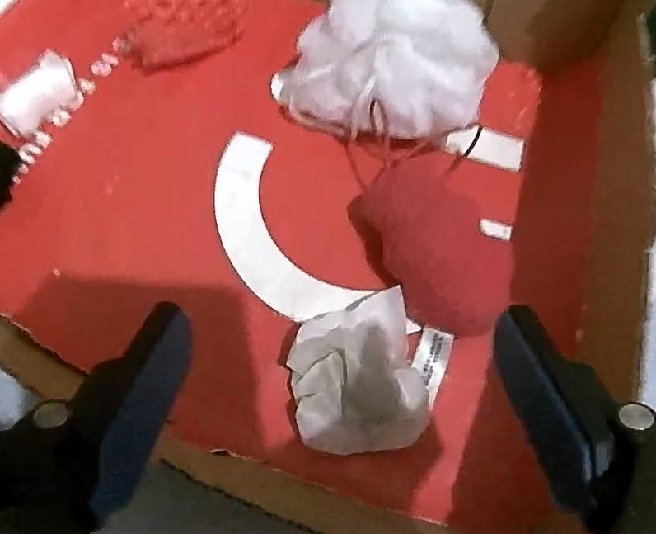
### Where in the image can you see a white bath pouf? It may not be in the frame, in which case answer skip.
(x=393, y=57)

### Compute the depth of the crumpled white pouch located at (x=356, y=387) in camera coordinates. Answer in a sentence. It may not be in the frame, in which case answer skip.
Measured from the camera, the crumpled white pouch located at (x=356, y=387) is 17.7 cm away.

### For the log: distance between the point at (x=423, y=281) and the red plush located at (x=442, y=247)? Answer in a sentence. It may not be in the frame, in which case answer skip.
A straight line from the point at (x=423, y=281) to the red plush located at (x=442, y=247) would be 1.4 cm long.

